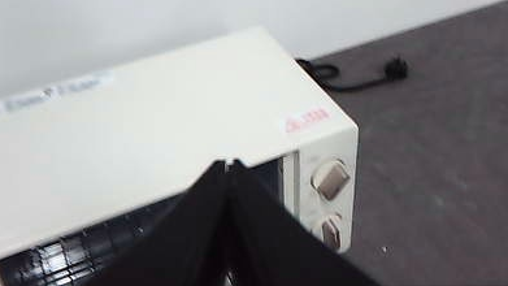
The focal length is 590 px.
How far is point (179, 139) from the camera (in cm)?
54.3
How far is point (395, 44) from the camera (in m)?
1.028
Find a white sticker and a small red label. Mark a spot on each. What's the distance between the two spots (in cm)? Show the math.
White sticker: at (42, 100), depth: about 61.0 cm
Small red label: at (304, 125), depth: about 54.5 cm
Offset in the image plane: about 26.3 cm
Depth offset = 61.0 - 54.5 = 6.5 cm
Distance = sqrt(offset in the image plane^2 + depth offset^2) = sqrt(26.3^2 + 6.5^2) = 27.1 cm
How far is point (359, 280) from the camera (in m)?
0.080
